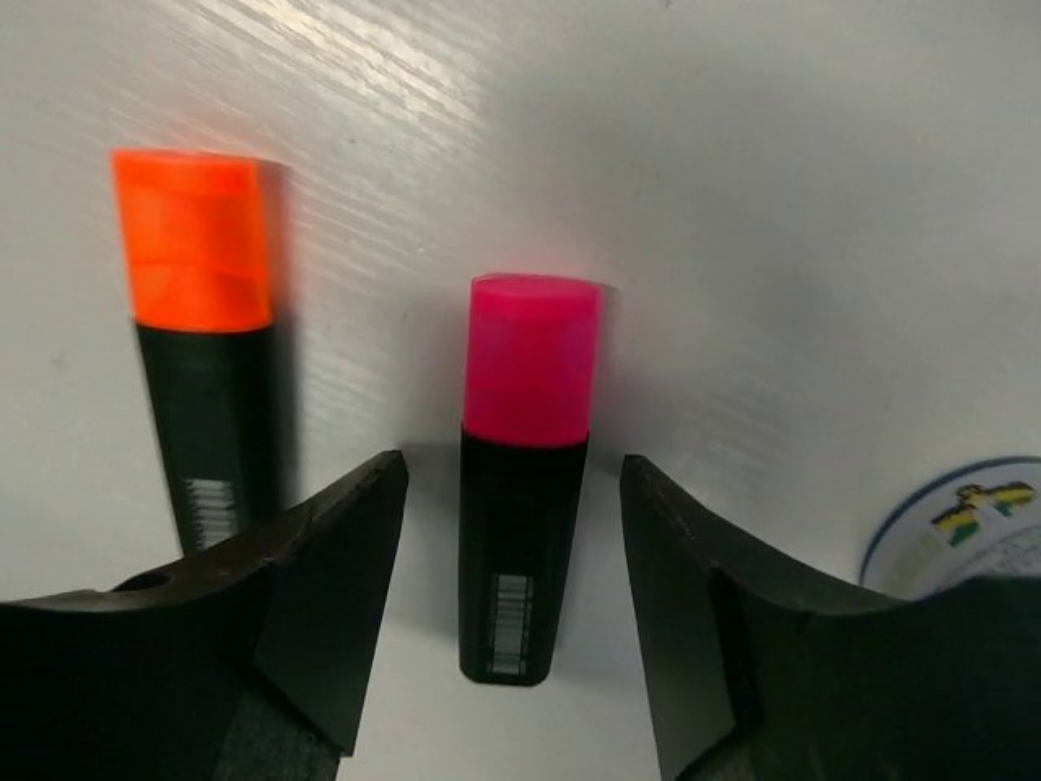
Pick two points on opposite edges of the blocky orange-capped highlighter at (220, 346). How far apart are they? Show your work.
Actual size ≈ 2.6 cm
Edges: (140, 352), (273, 343)
Size in the image = √((273 − 140)² + (352 − 343)²) = 133 px
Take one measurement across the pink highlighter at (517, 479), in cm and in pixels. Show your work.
Actual size ≈ 2.5 cm
Edges: (462, 476), (579, 483)
Size in the image = √((579 − 462)² + (483 − 476)²) = 117 px
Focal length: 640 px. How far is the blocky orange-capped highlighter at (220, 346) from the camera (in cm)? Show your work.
Depth = focal length × actual size / size in the image = 640 × 2.6 / 133 = 12.5 cm
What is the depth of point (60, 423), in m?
0.148
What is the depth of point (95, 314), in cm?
13.8
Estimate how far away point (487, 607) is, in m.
0.151
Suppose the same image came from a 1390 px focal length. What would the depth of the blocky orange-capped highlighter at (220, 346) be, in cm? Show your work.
Depth = focal length × actual size / size in the image = 1390 × 2.6 / 133 = 27.2 cm
